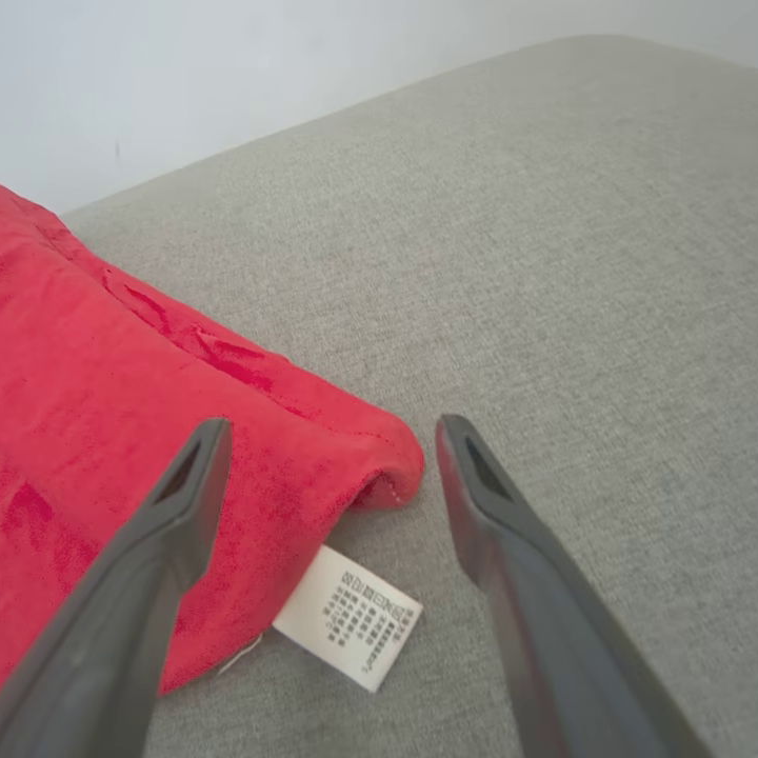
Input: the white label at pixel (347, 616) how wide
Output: roughly 34 mm
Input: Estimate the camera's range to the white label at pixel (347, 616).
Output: roughly 137 mm
